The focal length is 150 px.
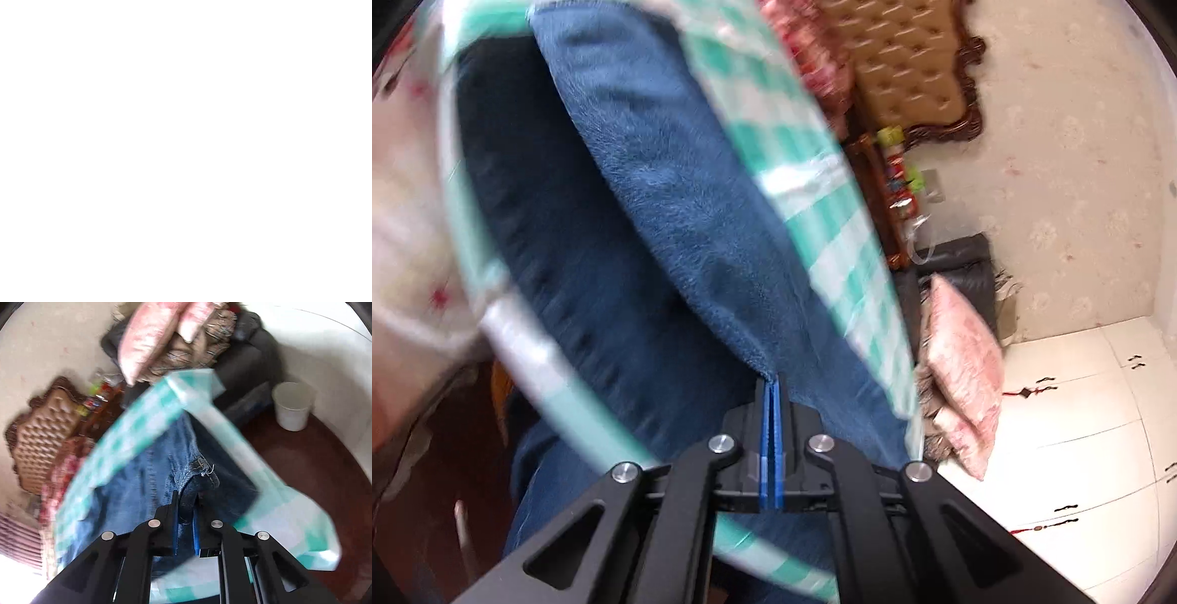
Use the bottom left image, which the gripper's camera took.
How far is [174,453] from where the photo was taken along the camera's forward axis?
9.85 inches

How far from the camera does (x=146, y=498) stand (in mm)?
254

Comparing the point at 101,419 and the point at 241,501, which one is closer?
the point at 241,501

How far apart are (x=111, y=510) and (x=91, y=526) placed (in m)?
0.134

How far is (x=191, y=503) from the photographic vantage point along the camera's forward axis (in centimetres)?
10.3

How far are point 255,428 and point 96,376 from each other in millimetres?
1518

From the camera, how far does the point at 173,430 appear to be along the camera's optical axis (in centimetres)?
27.7

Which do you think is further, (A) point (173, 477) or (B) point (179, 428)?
(B) point (179, 428)

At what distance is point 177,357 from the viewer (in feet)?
1.974

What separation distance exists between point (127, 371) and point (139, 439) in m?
0.441

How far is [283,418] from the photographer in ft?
2.358

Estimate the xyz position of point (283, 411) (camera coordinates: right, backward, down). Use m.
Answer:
(0.533, -0.673, -0.229)

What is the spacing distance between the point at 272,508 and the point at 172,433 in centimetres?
20.8

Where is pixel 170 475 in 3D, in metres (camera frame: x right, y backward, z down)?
(-0.024, -0.236, 0.035)

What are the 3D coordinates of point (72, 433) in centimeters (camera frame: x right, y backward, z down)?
(-130.5, -135.7, -24.5)

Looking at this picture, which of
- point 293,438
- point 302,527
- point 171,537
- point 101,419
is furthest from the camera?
point 101,419

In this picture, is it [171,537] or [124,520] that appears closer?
[171,537]

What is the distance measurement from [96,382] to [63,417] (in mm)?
528

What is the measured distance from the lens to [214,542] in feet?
0.216

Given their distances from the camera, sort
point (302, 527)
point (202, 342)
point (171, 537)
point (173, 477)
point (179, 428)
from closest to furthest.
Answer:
point (171, 537) → point (302, 527) → point (173, 477) → point (179, 428) → point (202, 342)

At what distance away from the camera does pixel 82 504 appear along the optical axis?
0.458 meters

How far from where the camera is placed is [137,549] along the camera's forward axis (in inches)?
2.17

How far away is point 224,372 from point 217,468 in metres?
0.581
